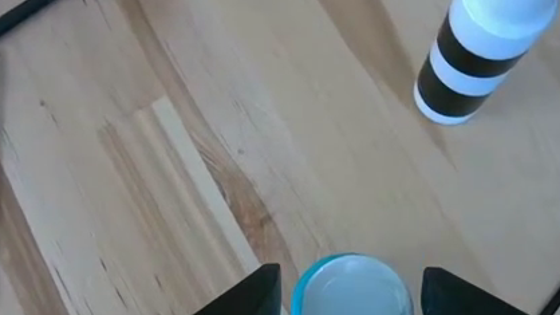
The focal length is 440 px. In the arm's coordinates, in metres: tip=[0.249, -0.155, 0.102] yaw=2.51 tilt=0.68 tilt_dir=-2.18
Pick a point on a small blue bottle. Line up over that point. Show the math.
Small blue bottle: pixel (351, 310)
Spot straight below the gripper: (355, 293)
Gap right in the picture ~ -0.001 m
Gap up in the picture ~ -0.005 m
Picture right, in the arm's axes = (cos(yaw), sin(yaw)) = (cos(2.51), sin(2.51)) = (-0.807, 0.590)
Picture up, in the arm's axes = (-sin(yaw), cos(yaw)) = (-0.590, -0.807)
Move = gap right * picture right + gap up * picture up = -0.001 * (-0.807, 0.590) + (-0.005) * (-0.590, -0.807) = (0.004, 0.003) m
Goal = tip + move = (0.249, -0.155) + (0.004, 0.003) = (0.253, -0.152) m
Distance to move = sqrt(0.004**2 + 0.003**2) = 0.005 m
Lined up before the move (within 0.02 m)? 0.005 < 0.02, so yes
